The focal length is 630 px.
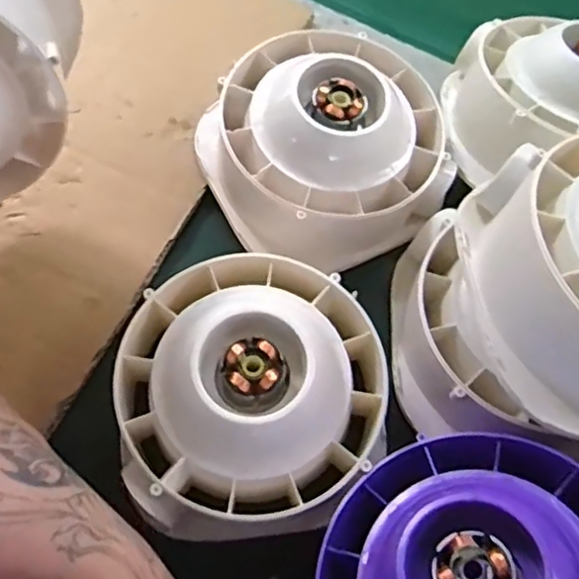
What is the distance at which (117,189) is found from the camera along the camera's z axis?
1.269 ft

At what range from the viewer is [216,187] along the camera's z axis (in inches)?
15.08

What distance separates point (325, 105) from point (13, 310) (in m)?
0.206

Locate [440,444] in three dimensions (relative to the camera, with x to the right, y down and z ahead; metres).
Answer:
(0.069, 0.070, 0.286)

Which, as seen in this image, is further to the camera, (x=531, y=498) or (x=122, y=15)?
(x=122, y=15)

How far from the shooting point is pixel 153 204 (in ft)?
1.257

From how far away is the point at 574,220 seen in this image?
0.272 m

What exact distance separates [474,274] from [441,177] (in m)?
0.092

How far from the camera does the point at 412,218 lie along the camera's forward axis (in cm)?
38.3

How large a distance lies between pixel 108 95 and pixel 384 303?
0.225 meters

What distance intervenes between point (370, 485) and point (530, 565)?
7.4cm

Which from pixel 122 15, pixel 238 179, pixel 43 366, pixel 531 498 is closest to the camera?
pixel 531 498

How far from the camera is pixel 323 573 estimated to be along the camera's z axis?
0.268 m

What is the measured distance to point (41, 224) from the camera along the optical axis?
372 mm

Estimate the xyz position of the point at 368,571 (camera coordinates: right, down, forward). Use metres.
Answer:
(0.033, 0.117, 0.261)

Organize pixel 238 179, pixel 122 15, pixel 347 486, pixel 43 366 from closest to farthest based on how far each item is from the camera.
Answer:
pixel 347 486 → pixel 43 366 → pixel 238 179 → pixel 122 15

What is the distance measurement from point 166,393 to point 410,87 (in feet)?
0.751

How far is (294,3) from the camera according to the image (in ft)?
1.488

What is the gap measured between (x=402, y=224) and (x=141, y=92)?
0.194m

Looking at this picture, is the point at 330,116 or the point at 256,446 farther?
the point at 330,116

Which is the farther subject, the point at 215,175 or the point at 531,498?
the point at 215,175

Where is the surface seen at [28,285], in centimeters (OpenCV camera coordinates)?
(-14.9, -0.2, 35.7)

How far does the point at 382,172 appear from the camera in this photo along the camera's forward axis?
0.345 m
